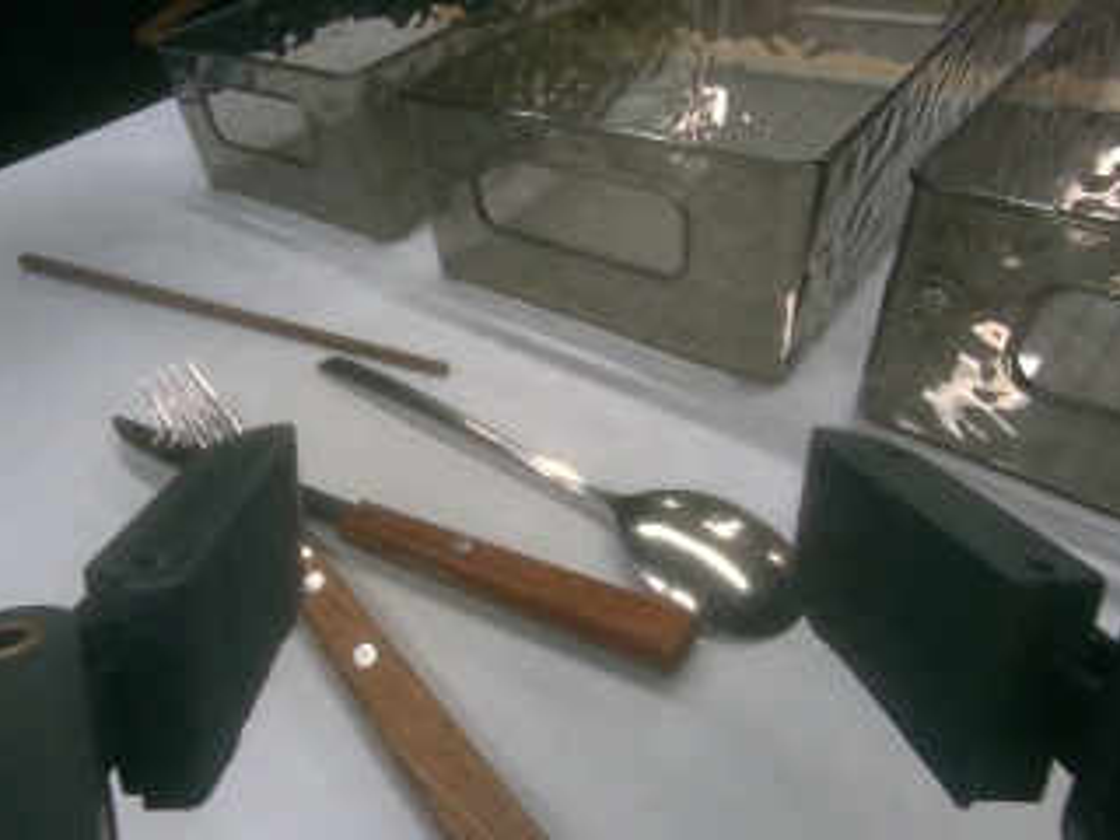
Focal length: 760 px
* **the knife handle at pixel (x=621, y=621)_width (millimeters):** 14
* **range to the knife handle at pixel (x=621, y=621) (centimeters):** 17.8
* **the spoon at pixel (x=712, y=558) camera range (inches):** 7.9
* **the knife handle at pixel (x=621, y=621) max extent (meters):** 0.098
